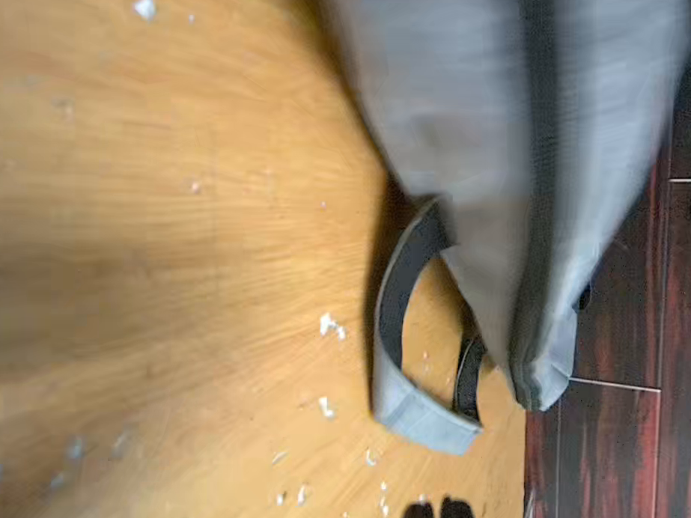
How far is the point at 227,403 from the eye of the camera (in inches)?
4.89

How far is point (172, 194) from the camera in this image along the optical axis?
10.4 centimetres

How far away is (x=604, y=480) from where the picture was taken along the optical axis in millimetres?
594

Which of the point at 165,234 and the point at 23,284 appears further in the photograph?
the point at 165,234

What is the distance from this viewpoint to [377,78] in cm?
14.1

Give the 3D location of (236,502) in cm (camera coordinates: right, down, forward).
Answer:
(-2.5, 5.5, 13.0)

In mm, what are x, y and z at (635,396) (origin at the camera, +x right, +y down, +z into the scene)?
(344, 152, 560)

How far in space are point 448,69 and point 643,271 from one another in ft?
1.689

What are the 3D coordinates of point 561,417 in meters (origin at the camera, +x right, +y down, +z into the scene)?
(0.273, 0.185, 0.605)

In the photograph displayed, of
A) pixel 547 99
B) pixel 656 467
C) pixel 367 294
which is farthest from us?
pixel 656 467

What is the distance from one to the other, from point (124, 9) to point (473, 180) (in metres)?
0.108

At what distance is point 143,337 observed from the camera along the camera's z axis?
3.98 inches

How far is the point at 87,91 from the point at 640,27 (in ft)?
0.392

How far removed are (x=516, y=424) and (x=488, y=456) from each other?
13.3cm

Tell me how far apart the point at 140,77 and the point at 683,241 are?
580 mm

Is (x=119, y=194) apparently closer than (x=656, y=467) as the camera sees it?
Yes

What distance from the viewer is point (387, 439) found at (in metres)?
0.214

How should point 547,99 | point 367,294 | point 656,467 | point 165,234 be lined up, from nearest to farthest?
point 165,234, point 547,99, point 367,294, point 656,467

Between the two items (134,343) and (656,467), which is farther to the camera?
(656,467)

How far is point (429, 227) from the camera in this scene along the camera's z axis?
0.189 metres

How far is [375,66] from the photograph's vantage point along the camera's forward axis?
0.448 ft

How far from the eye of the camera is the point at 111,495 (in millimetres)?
98

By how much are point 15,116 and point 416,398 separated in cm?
16.8
